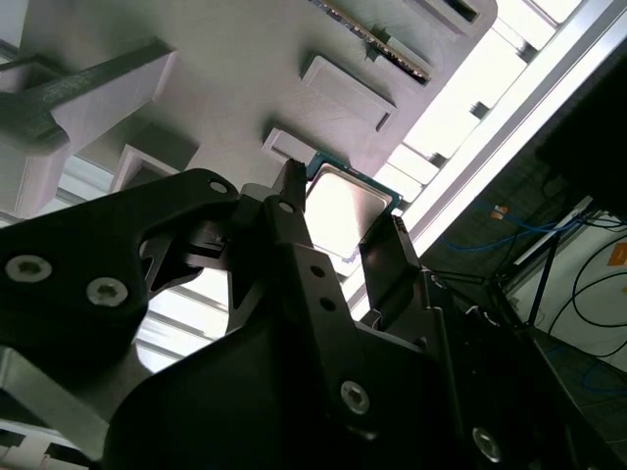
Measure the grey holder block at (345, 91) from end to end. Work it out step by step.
Actual size ~ 5.7 cm
Edge pixels: (309, 67), (392, 122)
Size in pixels = sqrt((392 - 309)**2 + (122 - 67)**2) = 100 px
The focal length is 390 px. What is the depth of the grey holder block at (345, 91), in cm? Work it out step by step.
Depth = focal length * actual size / size in pixels = 390 * 5.7 / 100 = 22.2 cm
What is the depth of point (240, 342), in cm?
7.4
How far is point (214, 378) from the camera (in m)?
0.065
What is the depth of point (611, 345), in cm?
140.4
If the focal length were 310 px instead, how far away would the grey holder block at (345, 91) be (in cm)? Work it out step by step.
Depth = focal length * actual size / size in pixels = 310 * 5.7 / 100 = 17.7 cm
